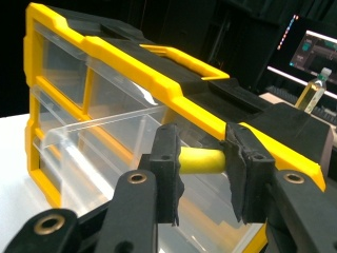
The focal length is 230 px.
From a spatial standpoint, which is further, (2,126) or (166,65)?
(2,126)

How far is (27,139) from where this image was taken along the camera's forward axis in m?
0.417

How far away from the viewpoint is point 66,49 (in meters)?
0.276

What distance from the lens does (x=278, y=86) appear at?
159.3 centimetres

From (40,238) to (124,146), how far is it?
0.152m

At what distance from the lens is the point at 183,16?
1389mm

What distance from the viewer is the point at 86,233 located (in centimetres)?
6.4

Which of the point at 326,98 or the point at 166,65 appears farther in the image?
the point at 326,98

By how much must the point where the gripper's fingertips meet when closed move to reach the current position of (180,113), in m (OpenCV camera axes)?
(-0.005, -0.017, 0.080)

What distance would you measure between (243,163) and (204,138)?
4.51 inches

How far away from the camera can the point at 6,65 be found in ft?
3.447

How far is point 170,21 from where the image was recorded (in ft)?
4.646

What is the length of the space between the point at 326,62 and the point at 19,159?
151.2cm

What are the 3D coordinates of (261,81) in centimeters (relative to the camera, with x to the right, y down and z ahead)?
(64.7, -31.1, 155.0)

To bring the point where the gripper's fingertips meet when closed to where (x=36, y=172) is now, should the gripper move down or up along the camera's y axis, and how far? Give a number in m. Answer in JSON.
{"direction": "down", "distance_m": 0.080}

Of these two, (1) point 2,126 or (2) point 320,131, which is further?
(1) point 2,126

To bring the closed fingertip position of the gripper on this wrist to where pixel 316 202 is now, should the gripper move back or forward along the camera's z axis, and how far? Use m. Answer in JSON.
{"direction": "back", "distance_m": 0.055}

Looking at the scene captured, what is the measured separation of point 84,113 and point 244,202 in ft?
0.861

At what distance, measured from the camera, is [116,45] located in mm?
257

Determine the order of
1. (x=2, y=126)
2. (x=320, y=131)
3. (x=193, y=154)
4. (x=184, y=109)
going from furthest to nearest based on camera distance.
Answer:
(x=2, y=126) > (x=320, y=131) > (x=184, y=109) > (x=193, y=154)

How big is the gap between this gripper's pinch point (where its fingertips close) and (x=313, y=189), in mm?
57

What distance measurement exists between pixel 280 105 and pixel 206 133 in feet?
0.389

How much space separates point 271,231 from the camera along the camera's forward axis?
0.226 feet

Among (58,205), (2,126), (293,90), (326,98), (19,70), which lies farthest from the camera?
(293,90)

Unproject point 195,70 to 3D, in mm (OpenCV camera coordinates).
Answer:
(39, -80, 328)

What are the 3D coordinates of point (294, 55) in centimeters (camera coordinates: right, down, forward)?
(77.6, -43.9, 136.1)
